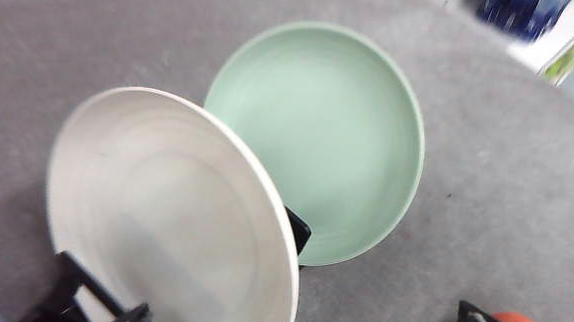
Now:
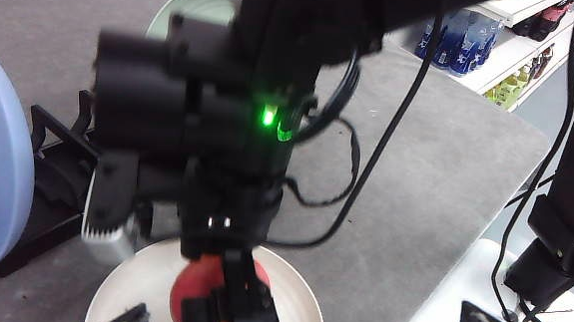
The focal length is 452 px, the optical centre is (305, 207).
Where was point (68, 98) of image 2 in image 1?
hidden
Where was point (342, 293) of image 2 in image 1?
out of view
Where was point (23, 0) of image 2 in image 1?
[28, 3]
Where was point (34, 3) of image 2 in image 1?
[43, 7]
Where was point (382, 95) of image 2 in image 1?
[489, 129]
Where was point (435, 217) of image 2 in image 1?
out of view
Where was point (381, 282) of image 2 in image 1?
out of view
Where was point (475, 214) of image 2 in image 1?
out of view
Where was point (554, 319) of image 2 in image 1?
out of view
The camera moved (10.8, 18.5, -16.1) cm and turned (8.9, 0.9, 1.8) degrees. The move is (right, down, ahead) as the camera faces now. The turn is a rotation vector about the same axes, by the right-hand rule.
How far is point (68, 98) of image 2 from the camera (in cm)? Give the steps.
Match in image 1: hidden, so can't triangulate
Depth ≈ 59.1 cm
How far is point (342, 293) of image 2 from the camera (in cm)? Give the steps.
Match in image 1: out of view, so can't triangulate
Depth ≈ 48.3 cm
